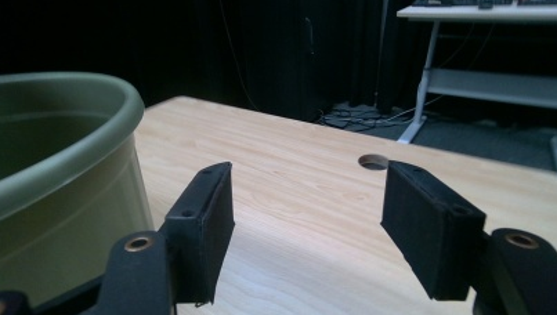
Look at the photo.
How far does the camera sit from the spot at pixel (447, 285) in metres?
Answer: 0.07 meters
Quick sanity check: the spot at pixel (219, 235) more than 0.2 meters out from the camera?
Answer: nope
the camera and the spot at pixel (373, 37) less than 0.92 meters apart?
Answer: nope
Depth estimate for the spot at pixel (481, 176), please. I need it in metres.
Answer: 0.42 meters
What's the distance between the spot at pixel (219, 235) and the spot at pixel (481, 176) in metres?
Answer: 0.46 meters
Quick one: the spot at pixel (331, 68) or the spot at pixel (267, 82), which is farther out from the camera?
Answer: the spot at pixel (331, 68)
